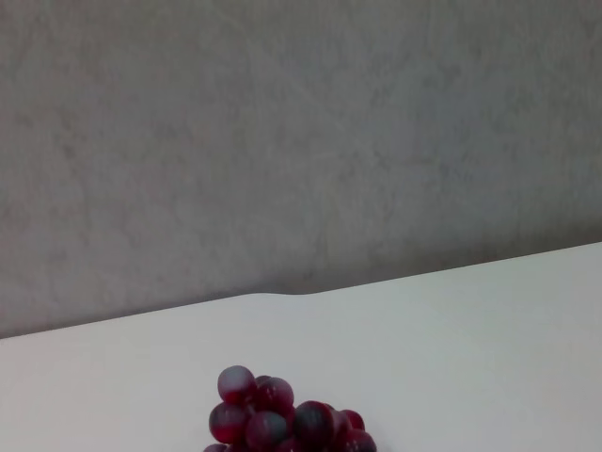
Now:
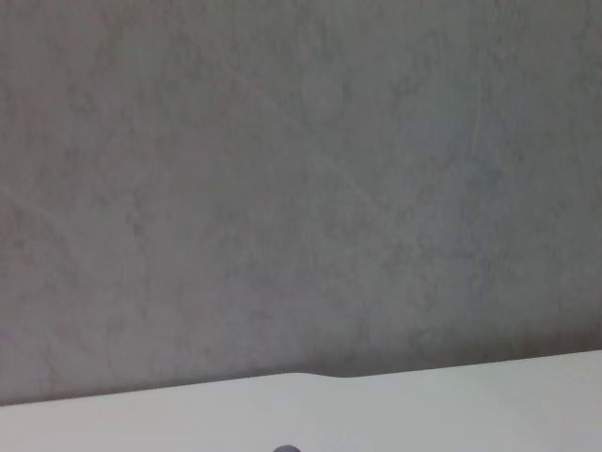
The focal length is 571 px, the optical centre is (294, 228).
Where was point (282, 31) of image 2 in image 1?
out of view
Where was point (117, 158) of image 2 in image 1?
[36, 72]
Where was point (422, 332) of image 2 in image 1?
[381, 244]
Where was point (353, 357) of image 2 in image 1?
[312, 273]
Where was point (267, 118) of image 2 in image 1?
[202, 18]
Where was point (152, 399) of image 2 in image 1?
[105, 330]
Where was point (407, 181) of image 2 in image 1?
[360, 84]
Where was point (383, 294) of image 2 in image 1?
[339, 207]
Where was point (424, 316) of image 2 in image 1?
[383, 228]
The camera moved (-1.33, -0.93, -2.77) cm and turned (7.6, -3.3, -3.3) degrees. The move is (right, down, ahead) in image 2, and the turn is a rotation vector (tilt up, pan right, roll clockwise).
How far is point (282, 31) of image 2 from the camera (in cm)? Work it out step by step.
In image 1: out of view, so can't triangulate
Depth by eye ≈ 48.4 cm
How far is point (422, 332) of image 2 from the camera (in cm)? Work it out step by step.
In image 1: (381, 244)
Lens distortion: small
Corrected for the turn = (381, 244) rotated by (-7.6, 3.3, 3.3) degrees = (413, 327)
Parallax in x = 413 - 422 = -9 px, too small to triangulate
Depth by eye ≈ 54.1 cm
